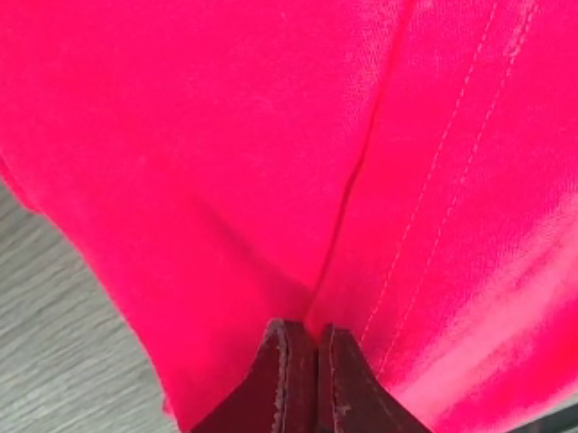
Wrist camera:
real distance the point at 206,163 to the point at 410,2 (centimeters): 5.5
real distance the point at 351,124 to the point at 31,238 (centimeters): 9.5
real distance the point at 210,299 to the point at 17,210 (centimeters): 5.9
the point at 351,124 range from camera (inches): 6.0
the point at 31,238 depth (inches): 7.6
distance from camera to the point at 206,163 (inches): 6.2
